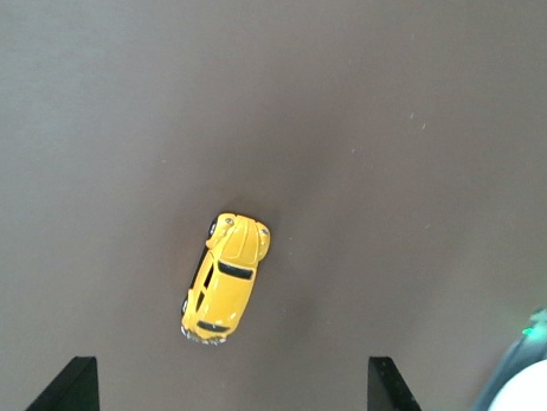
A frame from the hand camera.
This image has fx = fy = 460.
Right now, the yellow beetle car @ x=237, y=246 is twenty centimetres from the gripper tips.
